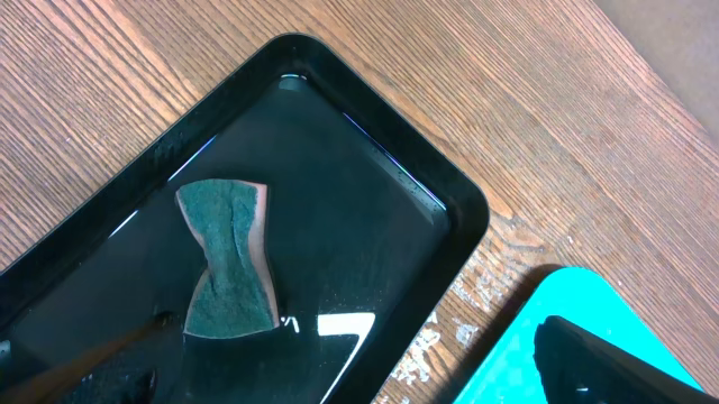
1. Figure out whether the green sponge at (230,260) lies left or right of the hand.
Pretty sure it's left.
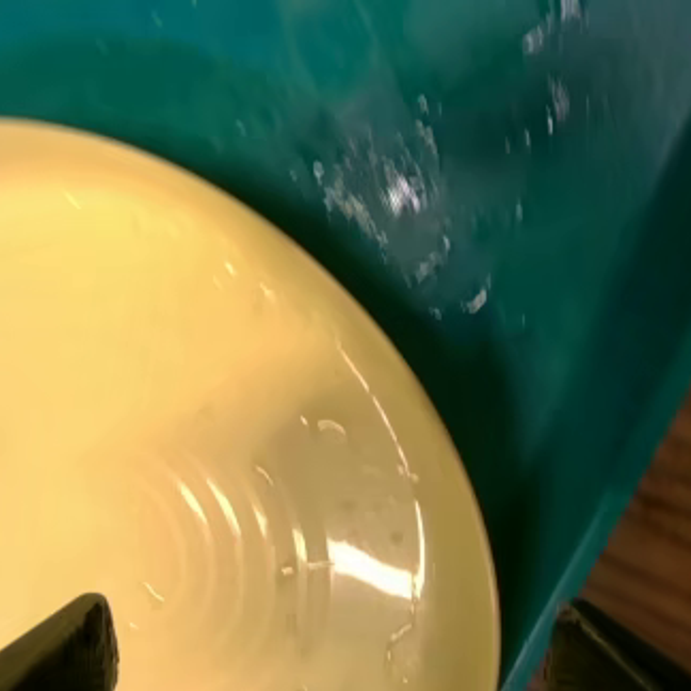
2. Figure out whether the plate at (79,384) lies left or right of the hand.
Pretty sure it's left.
